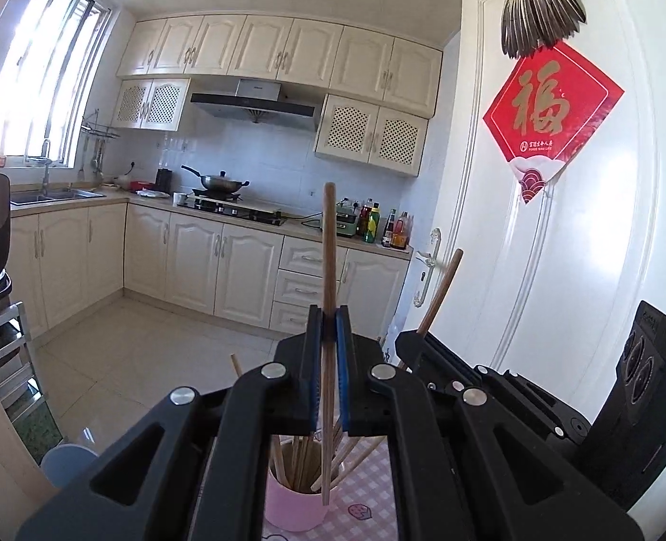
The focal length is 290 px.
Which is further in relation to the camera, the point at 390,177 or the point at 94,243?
the point at 390,177

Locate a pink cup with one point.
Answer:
(296, 509)

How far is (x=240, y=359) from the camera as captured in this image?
1658mm

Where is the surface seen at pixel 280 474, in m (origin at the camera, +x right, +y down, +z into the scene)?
(-0.049, 0.198, 0.232)

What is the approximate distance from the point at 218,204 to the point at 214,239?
0.272m

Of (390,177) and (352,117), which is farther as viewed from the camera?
(390,177)

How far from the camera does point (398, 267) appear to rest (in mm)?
1856

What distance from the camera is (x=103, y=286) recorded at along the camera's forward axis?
158.4cm

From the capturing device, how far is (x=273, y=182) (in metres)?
2.204

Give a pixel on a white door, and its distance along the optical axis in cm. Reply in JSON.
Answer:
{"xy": [565, 233], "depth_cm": 40.3}

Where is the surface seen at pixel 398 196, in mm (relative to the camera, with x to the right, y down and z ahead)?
(524, -583, 2245)

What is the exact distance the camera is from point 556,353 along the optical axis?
387mm

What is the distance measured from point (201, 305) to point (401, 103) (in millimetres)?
1968

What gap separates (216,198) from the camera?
188.6cm

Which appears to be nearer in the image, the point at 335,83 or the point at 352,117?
the point at 335,83

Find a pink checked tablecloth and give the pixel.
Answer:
(365, 495)

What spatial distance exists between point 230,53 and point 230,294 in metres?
1.717

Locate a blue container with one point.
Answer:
[67,464]

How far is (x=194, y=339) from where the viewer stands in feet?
5.550

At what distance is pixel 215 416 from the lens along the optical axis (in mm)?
67

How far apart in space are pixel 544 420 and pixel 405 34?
229.9 centimetres
